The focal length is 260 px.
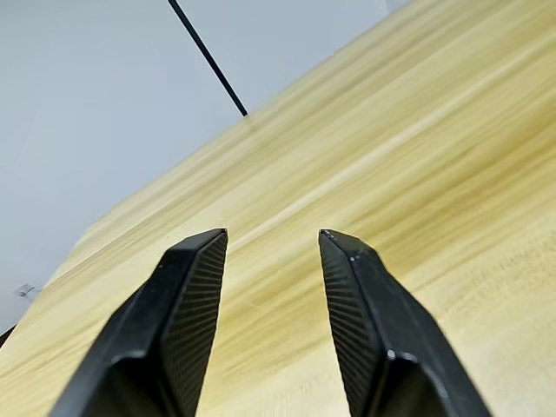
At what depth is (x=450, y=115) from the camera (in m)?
0.25

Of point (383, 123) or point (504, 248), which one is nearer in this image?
point (504, 248)

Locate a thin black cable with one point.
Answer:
[208,59]

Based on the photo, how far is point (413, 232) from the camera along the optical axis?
0.579 ft

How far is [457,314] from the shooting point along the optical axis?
127mm

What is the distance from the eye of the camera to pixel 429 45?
0.42m

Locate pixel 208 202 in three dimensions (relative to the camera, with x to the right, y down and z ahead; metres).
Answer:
(-0.117, -0.033, 0.429)

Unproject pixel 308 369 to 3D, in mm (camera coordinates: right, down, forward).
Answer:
(16, 82, 147)

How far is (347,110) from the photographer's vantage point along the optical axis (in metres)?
0.40

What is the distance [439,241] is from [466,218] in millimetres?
23

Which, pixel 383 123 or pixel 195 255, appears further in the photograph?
pixel 383 123

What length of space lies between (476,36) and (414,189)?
1.024 ft

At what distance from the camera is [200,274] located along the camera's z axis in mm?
70

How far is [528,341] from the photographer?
0.11m

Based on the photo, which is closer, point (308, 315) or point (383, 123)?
point (308, 315)

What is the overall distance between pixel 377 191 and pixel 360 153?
78 millimetres

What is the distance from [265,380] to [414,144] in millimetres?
233

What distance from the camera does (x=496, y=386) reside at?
0.334 ft
